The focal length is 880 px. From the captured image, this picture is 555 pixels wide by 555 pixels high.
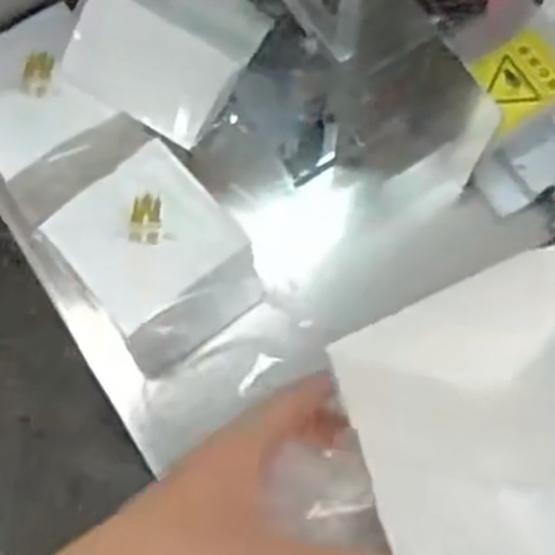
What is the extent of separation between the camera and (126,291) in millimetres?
648

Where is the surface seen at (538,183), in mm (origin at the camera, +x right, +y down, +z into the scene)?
(213, -77, 723)

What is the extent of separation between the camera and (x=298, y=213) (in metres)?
0.763

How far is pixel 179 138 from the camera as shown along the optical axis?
0.677 meters

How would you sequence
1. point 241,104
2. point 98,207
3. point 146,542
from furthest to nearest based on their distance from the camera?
point 241,104, point 98,207, point 146,542

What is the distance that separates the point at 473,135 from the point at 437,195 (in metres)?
0.063

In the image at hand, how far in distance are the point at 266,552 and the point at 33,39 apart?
18.33 inches

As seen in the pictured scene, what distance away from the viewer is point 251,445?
1.324ft

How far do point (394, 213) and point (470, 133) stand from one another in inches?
3.68

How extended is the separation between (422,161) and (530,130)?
9.1 centimetres

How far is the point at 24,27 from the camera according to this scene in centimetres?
68.7

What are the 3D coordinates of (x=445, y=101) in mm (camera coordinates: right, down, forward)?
(135, -143, 712)

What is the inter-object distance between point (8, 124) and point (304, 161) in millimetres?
243

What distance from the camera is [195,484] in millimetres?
397

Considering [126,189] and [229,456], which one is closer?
[229,456]

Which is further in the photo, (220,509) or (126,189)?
(126,189)

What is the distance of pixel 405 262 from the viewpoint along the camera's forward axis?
2.645 ft

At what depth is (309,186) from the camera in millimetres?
755

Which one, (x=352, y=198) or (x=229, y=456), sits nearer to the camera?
(x=229, y=456)

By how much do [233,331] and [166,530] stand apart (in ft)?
1.302

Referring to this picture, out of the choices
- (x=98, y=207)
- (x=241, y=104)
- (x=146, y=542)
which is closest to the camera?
(x=146, y=542)

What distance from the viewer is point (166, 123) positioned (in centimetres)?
67.7

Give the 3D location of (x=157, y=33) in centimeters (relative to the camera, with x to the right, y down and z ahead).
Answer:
(-8.9, -18.2, 65.1)
